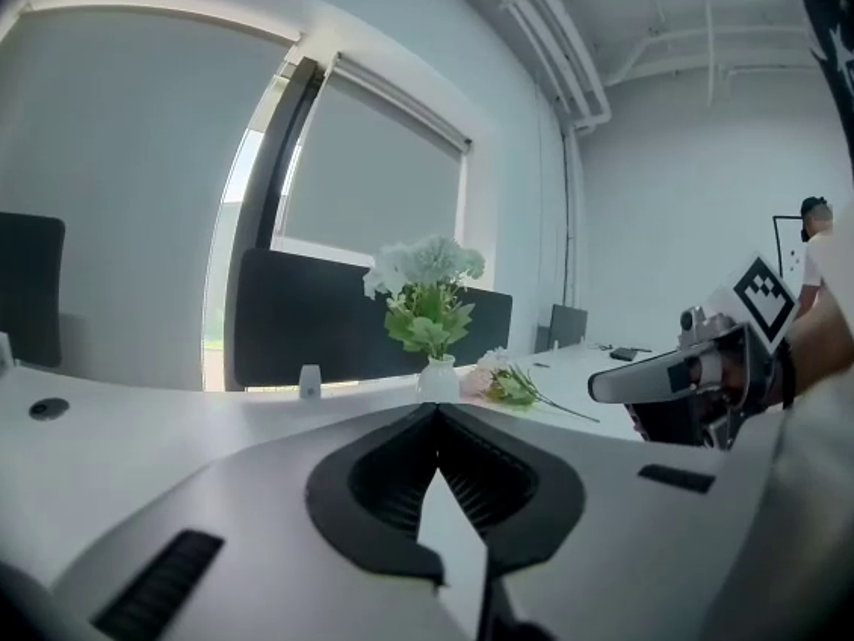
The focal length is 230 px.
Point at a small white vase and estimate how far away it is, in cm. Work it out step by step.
Pixel: (437, 381)
Opposite edges: (419, 379), (460, 379)
Size in pixels = 460 - 419 = 41 px
Physical size ≈ 5.6 cm
Depth = focal length × physical size / size in pixels = 230 × 5.6 / 41 = 31.4 cm
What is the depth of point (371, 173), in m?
0.695
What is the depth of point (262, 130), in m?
0.487
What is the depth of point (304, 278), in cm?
36.2
